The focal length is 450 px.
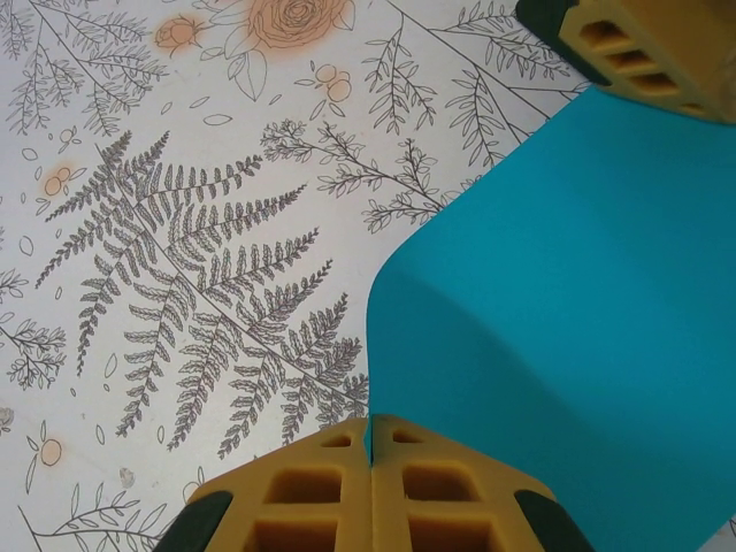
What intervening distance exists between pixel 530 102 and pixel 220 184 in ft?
0.368

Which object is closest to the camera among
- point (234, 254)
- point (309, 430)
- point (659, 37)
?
point (659, 37)

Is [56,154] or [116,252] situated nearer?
[116,252]

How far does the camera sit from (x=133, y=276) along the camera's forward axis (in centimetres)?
16.4

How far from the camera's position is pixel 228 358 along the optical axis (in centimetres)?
14.6

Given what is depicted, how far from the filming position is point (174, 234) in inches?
6.52

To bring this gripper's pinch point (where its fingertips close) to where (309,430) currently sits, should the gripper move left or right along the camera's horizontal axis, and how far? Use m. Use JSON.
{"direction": "left", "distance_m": 0.018}

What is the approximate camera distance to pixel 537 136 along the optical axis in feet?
0.453

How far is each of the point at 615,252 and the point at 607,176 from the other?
22 mm

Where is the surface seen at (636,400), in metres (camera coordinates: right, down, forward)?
(0.062, 0.029, 0.105)

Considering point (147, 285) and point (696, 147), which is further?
point (147, 285)

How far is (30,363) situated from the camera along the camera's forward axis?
0.164m

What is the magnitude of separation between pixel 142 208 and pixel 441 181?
0.114 metres

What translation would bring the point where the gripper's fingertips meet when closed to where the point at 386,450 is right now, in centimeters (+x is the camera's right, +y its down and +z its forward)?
(0.2, -0.5, -1.7)

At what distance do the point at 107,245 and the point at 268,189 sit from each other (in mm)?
67

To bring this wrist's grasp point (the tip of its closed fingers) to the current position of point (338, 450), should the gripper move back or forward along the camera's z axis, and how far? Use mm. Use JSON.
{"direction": "back", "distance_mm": 17}

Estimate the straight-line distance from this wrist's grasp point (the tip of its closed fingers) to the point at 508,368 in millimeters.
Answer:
42

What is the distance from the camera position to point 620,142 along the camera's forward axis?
12.4cm

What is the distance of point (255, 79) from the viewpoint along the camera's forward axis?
0.179 meters

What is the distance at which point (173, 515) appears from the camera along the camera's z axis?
135mm

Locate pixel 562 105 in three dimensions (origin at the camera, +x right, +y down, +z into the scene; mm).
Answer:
(62, -55, 145)

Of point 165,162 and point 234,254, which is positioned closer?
point 234,254

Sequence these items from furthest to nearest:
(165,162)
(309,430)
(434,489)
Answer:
1. (165,162)
2. (309,430)
3. (434,489)

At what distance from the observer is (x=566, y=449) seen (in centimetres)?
10.8

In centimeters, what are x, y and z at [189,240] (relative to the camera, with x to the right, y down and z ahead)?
(-6.5, -1.2, 16.3)

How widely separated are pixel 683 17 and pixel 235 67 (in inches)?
6.01

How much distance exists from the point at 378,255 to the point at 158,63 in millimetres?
138
